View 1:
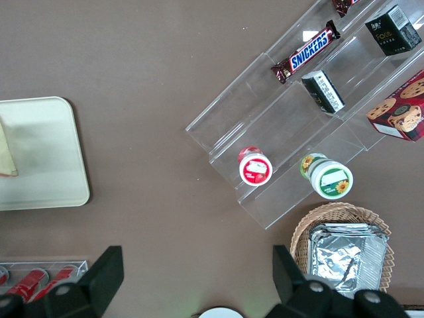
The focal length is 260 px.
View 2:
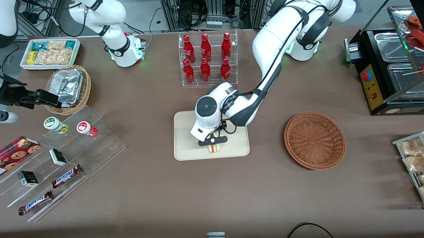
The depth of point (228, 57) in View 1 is 55.3 cm.
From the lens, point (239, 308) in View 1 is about 70.4 cm away.
